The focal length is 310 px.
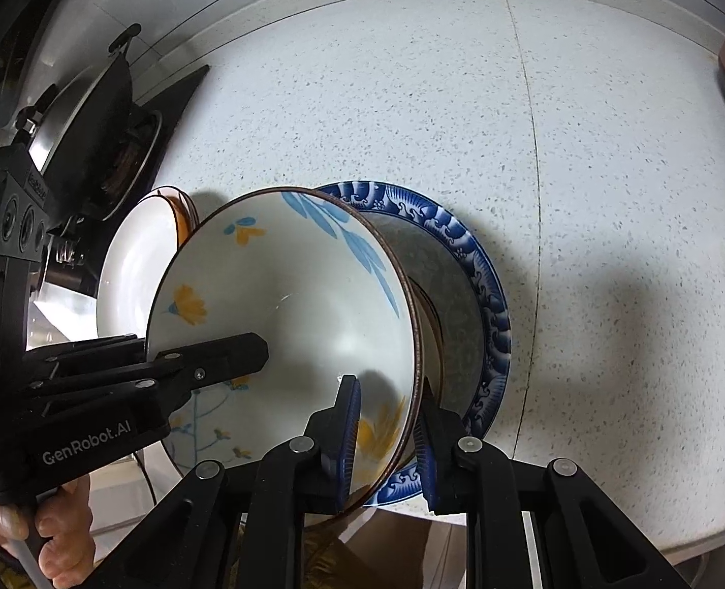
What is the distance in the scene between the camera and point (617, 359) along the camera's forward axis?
139 mm

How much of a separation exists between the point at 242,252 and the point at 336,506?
115 mm

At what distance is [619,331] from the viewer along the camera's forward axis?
14.1 cm

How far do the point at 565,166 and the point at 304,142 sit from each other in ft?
0.658

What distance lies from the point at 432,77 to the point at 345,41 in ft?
0.403

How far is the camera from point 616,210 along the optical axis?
15.0 centimetres

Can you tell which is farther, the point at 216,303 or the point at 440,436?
the point at 216,303

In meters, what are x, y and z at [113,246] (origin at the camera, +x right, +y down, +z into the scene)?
(-0.257, -0.052, 0.251)

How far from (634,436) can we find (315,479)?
7.43 inches

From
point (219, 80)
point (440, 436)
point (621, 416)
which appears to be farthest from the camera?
point (219, 80)

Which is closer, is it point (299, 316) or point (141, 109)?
point (299, 316)

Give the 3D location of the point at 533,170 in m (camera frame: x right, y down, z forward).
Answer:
(0.109, -0.081, 0.173)

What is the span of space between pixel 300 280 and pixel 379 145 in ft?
0.426

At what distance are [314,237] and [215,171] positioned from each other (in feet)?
0.715

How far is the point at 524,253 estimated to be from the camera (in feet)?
0.552

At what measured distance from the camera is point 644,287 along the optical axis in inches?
5.41

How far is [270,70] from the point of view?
11.20 inches

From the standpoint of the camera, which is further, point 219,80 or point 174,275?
point 219,80

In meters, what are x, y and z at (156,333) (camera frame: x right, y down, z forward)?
(-0.103, 0.018, 0.134)

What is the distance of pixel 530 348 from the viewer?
0.522 feet

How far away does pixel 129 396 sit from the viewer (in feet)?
0.294

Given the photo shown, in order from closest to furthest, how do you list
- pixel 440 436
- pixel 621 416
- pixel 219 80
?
pixel 440 436 < pixel 621 416 < pixel 219 80

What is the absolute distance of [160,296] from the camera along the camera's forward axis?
13.4cm
